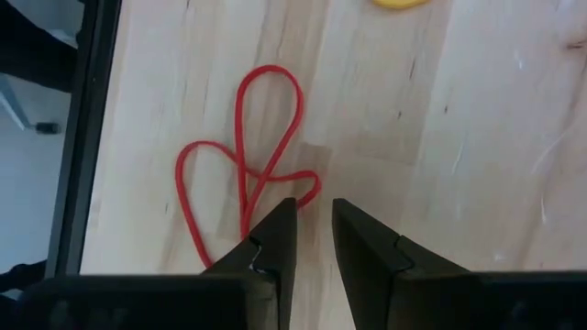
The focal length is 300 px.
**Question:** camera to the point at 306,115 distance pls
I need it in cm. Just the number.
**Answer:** 11.7

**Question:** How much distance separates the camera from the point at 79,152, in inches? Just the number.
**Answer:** 5.6

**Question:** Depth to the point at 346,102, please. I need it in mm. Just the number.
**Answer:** 113

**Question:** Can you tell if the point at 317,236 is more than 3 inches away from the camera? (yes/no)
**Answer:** Yes.

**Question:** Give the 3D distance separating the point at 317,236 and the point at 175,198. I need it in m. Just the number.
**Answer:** 0.064

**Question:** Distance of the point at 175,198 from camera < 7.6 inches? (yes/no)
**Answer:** Yes.

